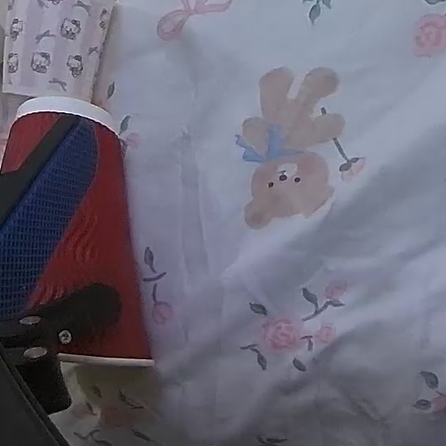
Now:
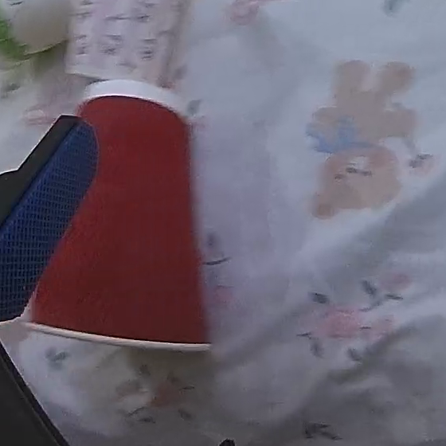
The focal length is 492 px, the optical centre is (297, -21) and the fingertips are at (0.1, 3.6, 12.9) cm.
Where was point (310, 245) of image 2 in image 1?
[245, 256]
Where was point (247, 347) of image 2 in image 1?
[191, 362]
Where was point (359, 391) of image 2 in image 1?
[308, 402]
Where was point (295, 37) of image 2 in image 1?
[220, 49]
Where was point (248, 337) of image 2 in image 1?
[190, 352]
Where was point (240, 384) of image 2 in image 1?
[187, 400]
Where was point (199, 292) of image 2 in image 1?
[141, 309]
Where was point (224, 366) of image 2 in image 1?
[171, 383]
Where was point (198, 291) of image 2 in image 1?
[140, 308]
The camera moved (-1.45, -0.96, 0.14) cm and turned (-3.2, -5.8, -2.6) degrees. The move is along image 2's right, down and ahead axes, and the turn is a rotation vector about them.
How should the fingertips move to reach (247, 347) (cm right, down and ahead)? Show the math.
Match in image 1: (191, 362)
Lens distortion: too large to triangulate
Depth: about 18.2 cm
Right of the camera: about -2.3 cm
Down from the camera: about 17.2 cm
Offset = (right, down, depth) - fingertips = (-2.3, 17.2, 18.2) - (0.1, 3.6, 12.9) = (-2.4, 13.6, 5.3) cm
Would the fingertips close on that exact spot? no
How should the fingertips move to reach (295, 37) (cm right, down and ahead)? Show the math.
Match in image 1: (220, 49)
Lens distortion: small
With the camera's turn undone = (220, 49) rotated by (3.2, 5.8, 2.6) degrees = (268, 18)
Disparity in x = 268 - 295 = -27 px
Pixels from centre = 268 - 297 = -29 px
Depth = (focal length * move right - pixels from centre * move ahead) / disparity = (492 * (-1.45) - (-29) * 0.14) / (-27) = (-713.4 - (-4.06)) / (-27) = -709.34 / (-27) = 26.3 cm
Right of the camera = (x - centre x) * depth / focal length = (295 - 297) * 26.3 / 492 = -0.1 cm
Down from the camera = (y - centre y) * depth / focal length = (37 - (-21)) * 26.3 / 492 = 3.1 cm
Offset = (right, down, depth) - fingertips = (-0.1, 3.1, 26.3) - (0.1, 3.6, 12.9) = (-0.2, -0.5, 13.4) cm
Would the fingertips close on that exact spot? no
